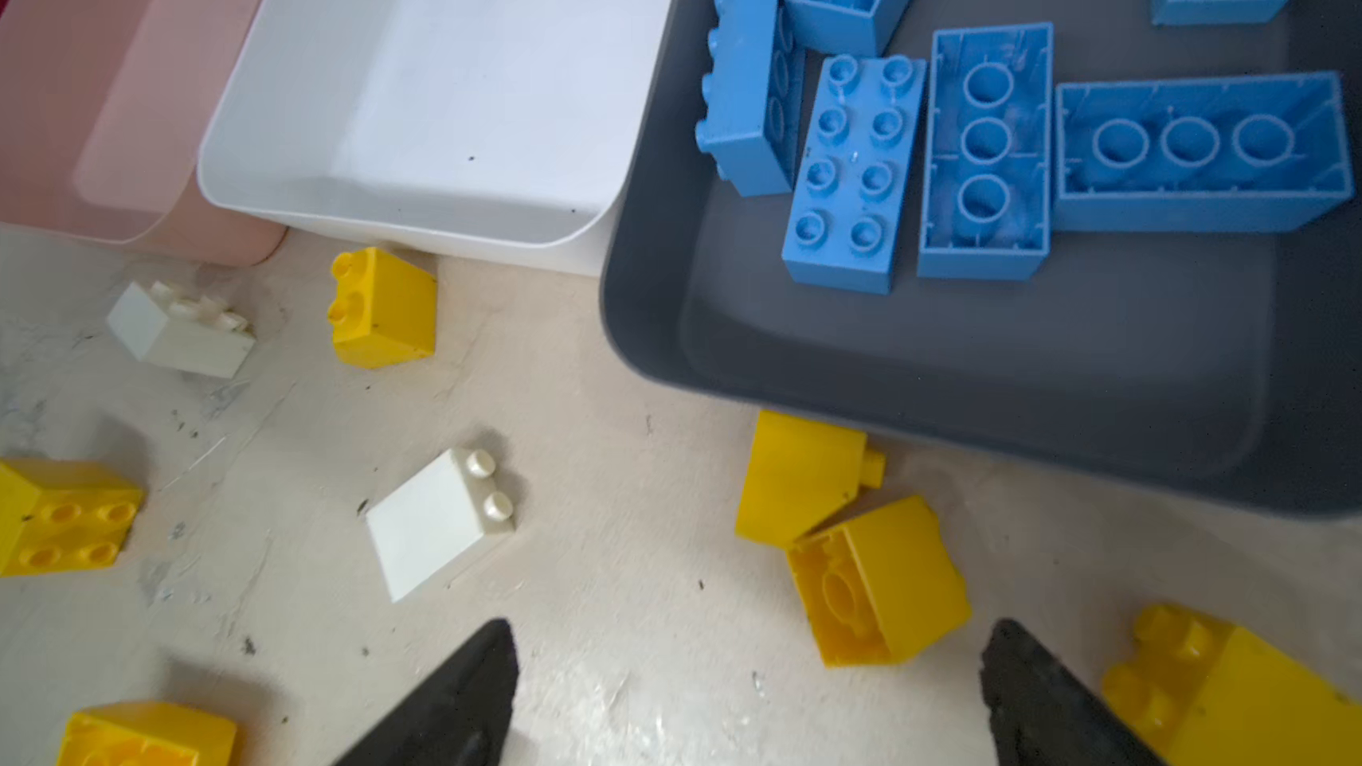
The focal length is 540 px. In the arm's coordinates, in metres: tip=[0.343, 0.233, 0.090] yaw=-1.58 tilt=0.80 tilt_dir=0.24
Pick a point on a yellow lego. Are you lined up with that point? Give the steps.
Yellow lego: at (880, 582)
Going straight down, the gripper lands at: (804, 618)
Offset right in the image ≈ 0.023 m
Offset up in the image ≈ 0.011 m
Image right, in the arm's axes = (cos(yaw), sin(yaw)) = (cos(-1.58), sin(-1.58)) = (-0.009, -1.000)
Image up, in the arm's axes = (-sin(yaw), cos(yaw)) = (1.000, -0.009)
Move = offset right · image right + offset up · image up = 0.023 · (-0.009, -1.000) + 0.011 · (1.000, -0.009) = (0.011, -0.023) m
Target = tip + move = (0.343, 0.233) + (0.011, -0.023) = (0.354, 0.210) m
Length of the move = √(0.011² + (-0.023)²) = 0.025 m
Lined up (within 0.02 m)? 0.025 ≥ 0.02, so no
